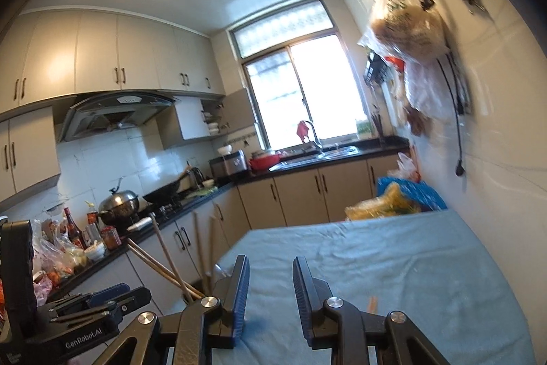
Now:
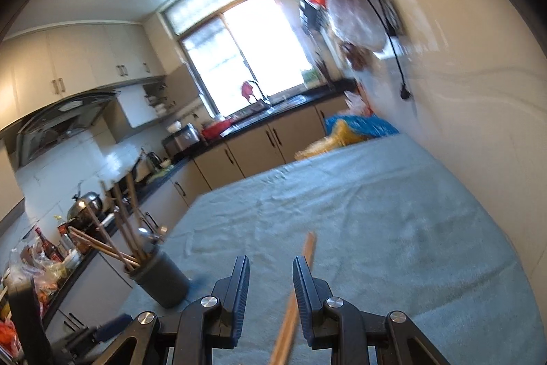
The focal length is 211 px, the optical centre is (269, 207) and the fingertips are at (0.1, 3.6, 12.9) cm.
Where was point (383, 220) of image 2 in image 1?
[434, 294]
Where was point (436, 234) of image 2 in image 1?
[474, 311]
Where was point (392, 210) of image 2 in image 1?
[442, 287]
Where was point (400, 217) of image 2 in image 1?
[448, 293]
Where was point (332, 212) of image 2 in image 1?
[391, 281]
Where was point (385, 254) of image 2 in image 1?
[434, 324]
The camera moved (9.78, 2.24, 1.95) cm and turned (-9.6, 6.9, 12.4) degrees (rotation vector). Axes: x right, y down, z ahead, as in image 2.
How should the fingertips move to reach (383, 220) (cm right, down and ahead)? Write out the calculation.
Same point in image 1: (434, 294)
Lens distortion: too large to triangulate
Depth by eye ~ 28.0 cm
Right of the camera ~ 16.9 cm
Down from the camera ~ 2.0 cm
Offset = (right, down, depth) - fingertips = (16.9, 2.0, 28.0) - (0.1, 3.6, 12.9) = (16.8, -1.6, 15.1) cm
Would closing now pinch that exact spot? no
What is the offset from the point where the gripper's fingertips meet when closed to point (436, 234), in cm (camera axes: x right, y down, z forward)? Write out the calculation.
Same point in image 1: (474, 311)
Lens distortion: too large to triangulate
Depth by eye ~ 20.9 cm
Right of the camera ~ 21.8 cm
Down from the camera ~ 3.6 cm
Offset = (right, down, depth) - fingertips = (21.8, 3.6, 20.9) - (0.1, 3.6, 12.9) = (21.7, 0.0, 8.0) cm
Would closing now pinch that exact spot? no
